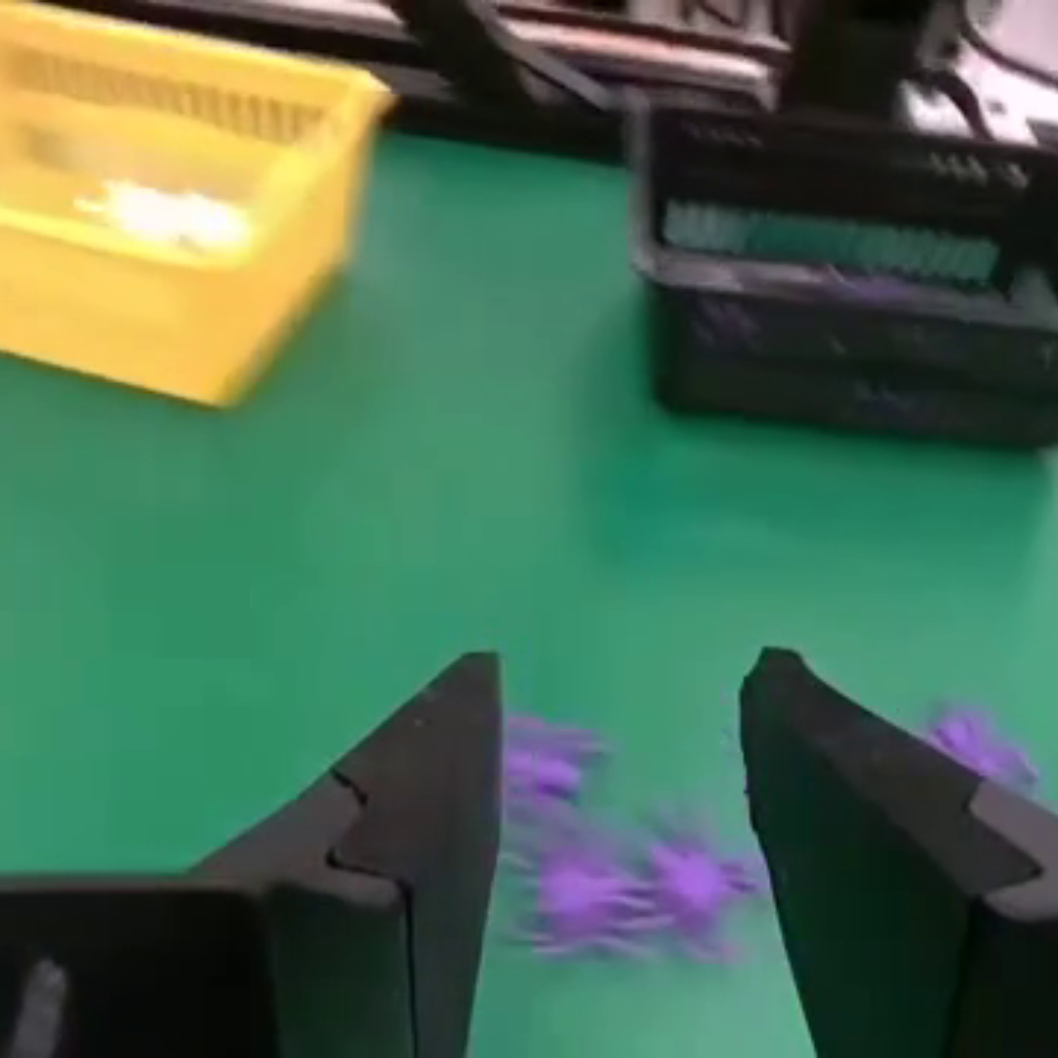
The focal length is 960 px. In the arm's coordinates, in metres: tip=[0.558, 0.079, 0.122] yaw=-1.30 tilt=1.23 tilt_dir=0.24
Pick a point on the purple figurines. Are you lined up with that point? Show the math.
Purple figurines: at (606, 862)
Spot straight below the gripper: (546, 1031)
Offset right in the picture ≈ 0.012 m
Offset up in the picture ≈ 0.032 m
Picture right, in the arm's axes = (cos(yaw), sin(yaw)) = (cos(-1.30), sin(-1.30)) = (0.267, -0.964)
Picture up, in the arm's axes = (-sin(yaw), cos(yaw)) = (0.964, 0.267)
Move = offset right · picture right + offset up · picture up = 0.012 · (0.267, -0.964) + 0.032 · (0.964, 0.267) = (0.034, -0.003) m
New position = tip + move = (0.558, 0.079) + (0.034, -0.003) = (0.592, 0.076) m
Length of the move = √(0.034² + (-0.003)²) = 0.034 m
Lined up (within 0.02 m)? 0.034 ≥ 0.02, so no
